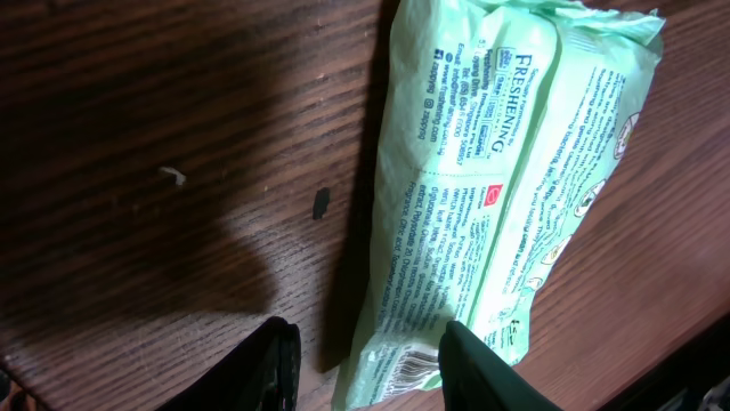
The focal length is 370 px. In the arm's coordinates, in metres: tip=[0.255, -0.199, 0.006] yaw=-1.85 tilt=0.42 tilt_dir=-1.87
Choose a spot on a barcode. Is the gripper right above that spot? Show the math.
Barcode: at (416, 367)
Where the gripper would land: (362, 338)
Gap right in the picture: about 0.015 m
Gap up in the picture: about -0.013 m
Picture right, in the arm's axes = (cos(yaw), sin(yaw)) = (cos(-1.85), sin(-1.85)) = (-0.276, -0.961)
Picture up, in the arm's axes = (-sin(yaw), cos(yaw)) = (0.961, -0.276)
Move = gap right * picture right + gap up * picture up = 0.015 * (-0.276, -0.961) + (-0.013) * (0.961, -0.276) = (-0.017, -0.011) m
Goal = tip + move = (0.255, -0.199) + (-0.017, -0.011) = (0.238, -0.210) m
Length of the move = sqrt((-0.017)^2 + (-0.011)^2) = 0.02025 m
Lined up (within 0.02 m)? 0.02025 >= 0.02, so no
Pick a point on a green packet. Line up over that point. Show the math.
Green packet: at (520, 73)
Where the gripper would land: (362, 338)
Gap right in the picture: about 0.032 m
Gap up in the picture: about 0.064 m
Picture right, in the arm's axes = (cos(yaw), sin(yaw)) = (cos(-1.85), sin(-1.85)) = (-0.276, -0.961)
Picture up, in the arm's axes = (-sin(yaw), cos(yaw)) = (0.961, -0.276)
Move = gap right * picture right + gap up * picture up = 0.032 * (-0.276, -0.961) + 0.064 * (0.961, -0.276) = (0.053, -0.048) m
Goal = tip + move = (0.255, -0.199) + (0.053, -0.048) = (0.308, -0.247) m
Length of the move = sqrt(0.053^2 + (-0.048)^2) = 0.072 m
Lined up before the move (within 0.02 m)? 0.072 >= 0.02, so no
